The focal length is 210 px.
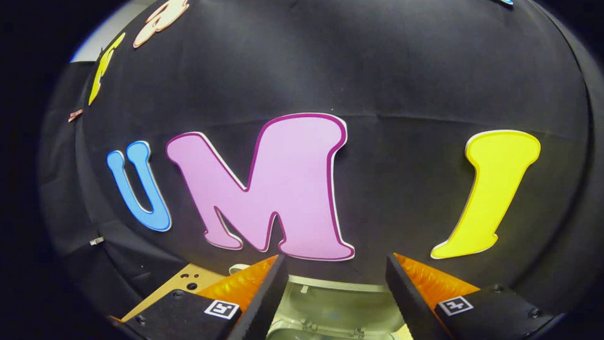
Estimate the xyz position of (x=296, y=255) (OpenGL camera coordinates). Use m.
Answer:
(-0.016, -0.180, -0.347)

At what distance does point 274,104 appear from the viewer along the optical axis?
0.846 ft

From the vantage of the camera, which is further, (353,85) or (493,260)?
(493,260)

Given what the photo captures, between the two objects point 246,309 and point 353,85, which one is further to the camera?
point 353,85

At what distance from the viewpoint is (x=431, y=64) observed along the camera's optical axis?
0.180 meters

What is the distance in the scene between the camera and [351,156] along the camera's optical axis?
25.1 cm

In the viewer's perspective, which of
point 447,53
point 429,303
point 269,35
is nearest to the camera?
point 429,303

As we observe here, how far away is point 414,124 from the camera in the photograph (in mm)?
213

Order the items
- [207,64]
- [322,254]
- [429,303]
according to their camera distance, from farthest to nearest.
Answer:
[322,254] > [207,64] > [429,303]

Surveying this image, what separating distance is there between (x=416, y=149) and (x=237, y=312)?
0.256m

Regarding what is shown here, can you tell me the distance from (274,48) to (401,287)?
323 millimetres

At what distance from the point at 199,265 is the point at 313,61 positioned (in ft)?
2.440

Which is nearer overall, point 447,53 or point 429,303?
point 429,303

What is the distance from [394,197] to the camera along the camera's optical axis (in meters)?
0.254

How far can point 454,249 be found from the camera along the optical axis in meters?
0.257

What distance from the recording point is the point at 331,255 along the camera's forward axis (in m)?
0.322

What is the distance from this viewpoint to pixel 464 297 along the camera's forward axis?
0.051m

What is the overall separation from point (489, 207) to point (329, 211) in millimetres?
261

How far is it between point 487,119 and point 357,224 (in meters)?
0.260

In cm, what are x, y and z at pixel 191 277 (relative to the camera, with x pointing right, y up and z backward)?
(-51.4, -51.4, -67.1)

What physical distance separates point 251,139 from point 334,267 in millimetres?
297

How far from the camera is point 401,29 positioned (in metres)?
0.174

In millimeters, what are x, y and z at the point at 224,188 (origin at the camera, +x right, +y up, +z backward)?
(-134, -34, -329)
